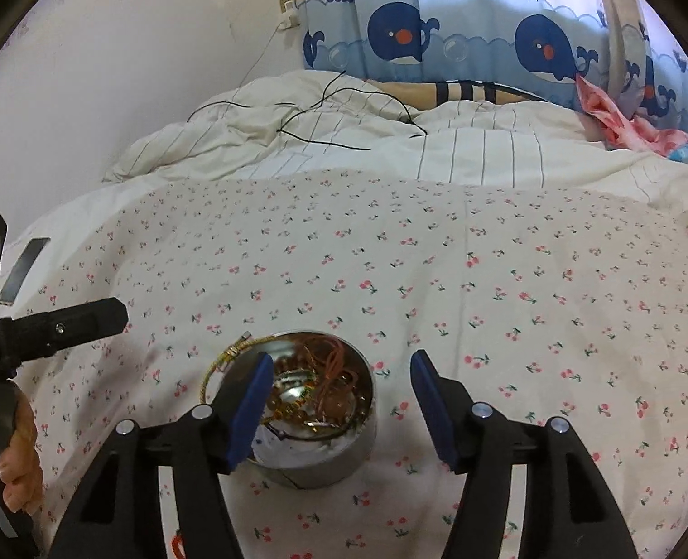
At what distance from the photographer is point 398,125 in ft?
1.924

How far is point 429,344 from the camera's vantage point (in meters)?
0.197

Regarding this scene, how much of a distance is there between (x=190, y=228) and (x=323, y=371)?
373mm

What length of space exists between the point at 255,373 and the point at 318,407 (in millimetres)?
80

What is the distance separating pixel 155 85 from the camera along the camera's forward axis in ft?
1.736

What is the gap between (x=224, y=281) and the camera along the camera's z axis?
0.955 feet

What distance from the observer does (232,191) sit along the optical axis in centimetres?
50.6

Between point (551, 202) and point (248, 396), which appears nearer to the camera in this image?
point (248, 396)

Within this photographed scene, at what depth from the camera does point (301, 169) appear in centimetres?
50.6

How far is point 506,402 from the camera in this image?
14.6cm

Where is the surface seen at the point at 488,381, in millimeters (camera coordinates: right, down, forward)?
(100, 69, 164)

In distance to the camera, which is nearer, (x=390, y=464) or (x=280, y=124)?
(x=390, y=464)

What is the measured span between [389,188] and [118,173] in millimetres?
665

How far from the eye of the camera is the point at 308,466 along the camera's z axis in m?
0.113

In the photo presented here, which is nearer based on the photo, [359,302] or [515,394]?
[515,394]

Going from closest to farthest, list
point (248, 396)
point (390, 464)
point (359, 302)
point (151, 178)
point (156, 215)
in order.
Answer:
point (248, 396), point (390, 464), point (359, 302), point (156, 215), point (151, 178)

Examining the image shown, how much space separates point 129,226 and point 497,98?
3.192 feet

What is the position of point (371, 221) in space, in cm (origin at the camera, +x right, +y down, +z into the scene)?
(3.3, -7.2, 33.7)

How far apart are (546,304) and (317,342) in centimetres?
20.0

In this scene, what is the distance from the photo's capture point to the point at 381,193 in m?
0.388

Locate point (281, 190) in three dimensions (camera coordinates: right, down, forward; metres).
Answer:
(-0.105, -0.151, 0.448)

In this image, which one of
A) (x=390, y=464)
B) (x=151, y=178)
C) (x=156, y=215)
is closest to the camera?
(x=390, y=464)

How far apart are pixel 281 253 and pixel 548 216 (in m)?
0.328
